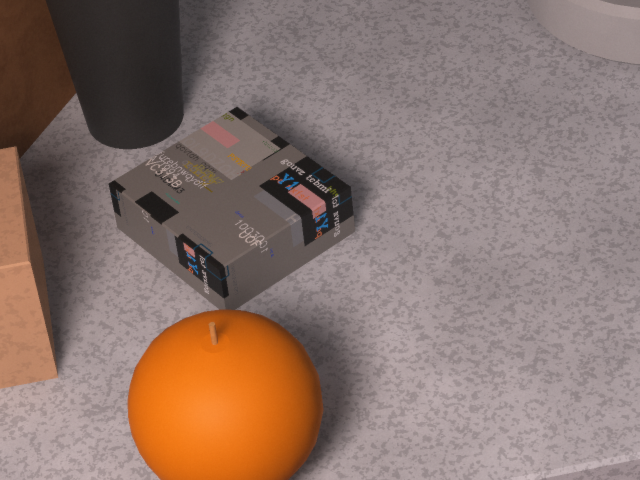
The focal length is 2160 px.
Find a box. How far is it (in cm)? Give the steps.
Position in the image: (232, 209)
Edge pixels: (154, 257), (308, 157)
Apparent span = sqrt((308 - 154)^2 + (257 - 157)^2) = 184 px
Actual span ≈ 8.3 cm
Distance from the camera = focal length * actual span / apparent span = 2160 * 8.3 / 184 = 97.4 cm
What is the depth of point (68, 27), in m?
0.989
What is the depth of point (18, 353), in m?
0.916
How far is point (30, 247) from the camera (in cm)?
90.4
